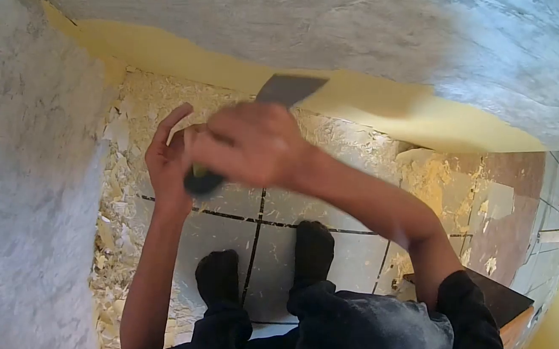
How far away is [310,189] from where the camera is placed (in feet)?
0.892

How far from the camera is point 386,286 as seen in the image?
66.7 centimetres

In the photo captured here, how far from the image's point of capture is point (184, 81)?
1.641 feet

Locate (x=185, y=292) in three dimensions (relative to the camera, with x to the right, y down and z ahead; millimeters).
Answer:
(-220, 295, 566)

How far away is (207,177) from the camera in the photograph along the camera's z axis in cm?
18.6

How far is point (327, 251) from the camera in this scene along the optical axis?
1.944 feet

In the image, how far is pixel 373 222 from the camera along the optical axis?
12.47 inches

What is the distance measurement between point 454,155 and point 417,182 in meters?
0.184

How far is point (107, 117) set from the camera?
44.6 centimetres

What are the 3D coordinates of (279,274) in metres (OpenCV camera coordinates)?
(0.003, 0.240, 0.596)

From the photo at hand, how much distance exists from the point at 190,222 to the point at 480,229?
3.166 ft

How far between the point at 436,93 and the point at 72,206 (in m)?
0.598

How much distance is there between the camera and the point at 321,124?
1.895 feet

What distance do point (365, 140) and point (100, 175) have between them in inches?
24.09

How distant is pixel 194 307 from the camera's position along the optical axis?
57.2 cm

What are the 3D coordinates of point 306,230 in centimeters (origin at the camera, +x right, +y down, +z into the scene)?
(6.2, 12.7, 58.1)
